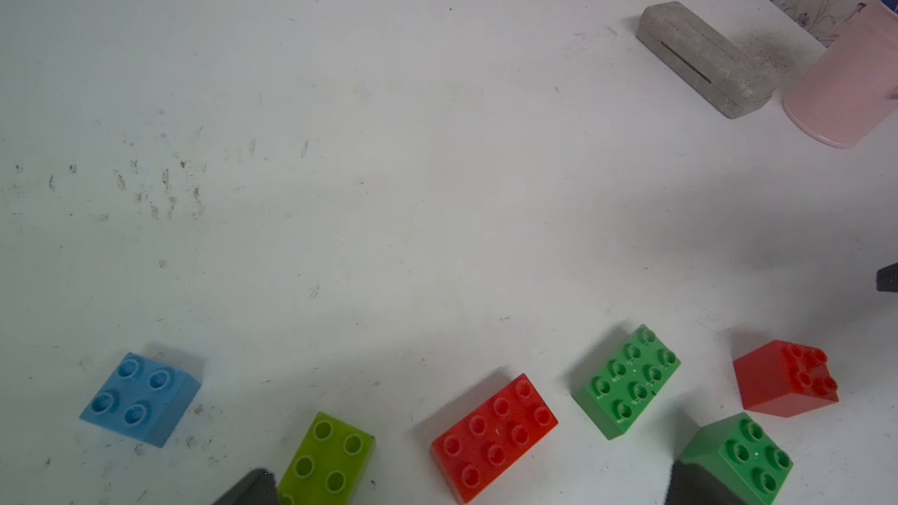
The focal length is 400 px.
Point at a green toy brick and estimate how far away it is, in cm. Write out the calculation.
Location: (621, 390)
Edge pixels: (592, 420), (665, 346)
Size in pixels = √((665 - 592)² + (420 - 346)²) = 104 px
Real size ≈ 6.4 cm
Distance from the camera = focal length × real size / size in pixels = 400 × 6.4 / 104 = 24.6 cm
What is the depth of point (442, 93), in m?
0.374
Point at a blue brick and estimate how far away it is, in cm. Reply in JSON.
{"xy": [147, 393], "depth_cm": 19.1}
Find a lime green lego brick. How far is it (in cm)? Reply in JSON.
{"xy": [322, 477], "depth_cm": 18.5}
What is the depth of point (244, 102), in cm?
32.4
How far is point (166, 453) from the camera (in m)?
0.196
